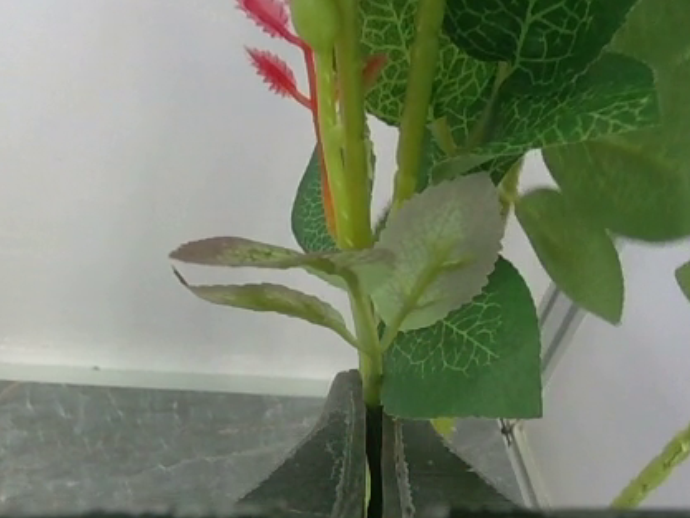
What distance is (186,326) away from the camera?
566 millimetres

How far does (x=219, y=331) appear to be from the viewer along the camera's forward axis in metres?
0.573

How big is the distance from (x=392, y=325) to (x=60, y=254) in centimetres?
46.0

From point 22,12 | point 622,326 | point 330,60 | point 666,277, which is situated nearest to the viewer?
point 330,60

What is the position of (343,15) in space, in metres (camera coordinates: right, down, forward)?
(0.000, -0.033, 0.091)

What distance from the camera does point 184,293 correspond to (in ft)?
1.788

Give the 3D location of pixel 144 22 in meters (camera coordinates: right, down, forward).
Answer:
(-0.123, -0.146, 0.418)

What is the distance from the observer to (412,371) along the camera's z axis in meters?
0.120

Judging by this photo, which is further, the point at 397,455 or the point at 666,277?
the point at 666,277

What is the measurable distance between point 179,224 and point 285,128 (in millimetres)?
113

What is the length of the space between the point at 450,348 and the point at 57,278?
0.474 metres

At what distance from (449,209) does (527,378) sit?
0.037 m

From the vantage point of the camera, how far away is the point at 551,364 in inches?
23.67

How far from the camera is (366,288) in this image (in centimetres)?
10.6

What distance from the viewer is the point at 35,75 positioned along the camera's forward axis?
1.416 feet

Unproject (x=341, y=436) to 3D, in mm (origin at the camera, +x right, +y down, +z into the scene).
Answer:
(0, 29, 104)

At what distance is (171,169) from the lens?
478 mm

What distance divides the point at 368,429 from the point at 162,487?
16.78 inches

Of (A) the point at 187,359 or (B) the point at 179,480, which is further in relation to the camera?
(A) the point at 187,359

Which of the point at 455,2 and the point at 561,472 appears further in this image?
the point at 561,472

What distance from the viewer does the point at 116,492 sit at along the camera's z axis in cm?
47.5

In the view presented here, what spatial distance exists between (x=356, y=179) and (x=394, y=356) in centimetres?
3.6

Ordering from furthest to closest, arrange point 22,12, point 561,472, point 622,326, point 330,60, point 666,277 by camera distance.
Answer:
point 561,472
point 622,326
point 666,277
point 22,12
point 330,60
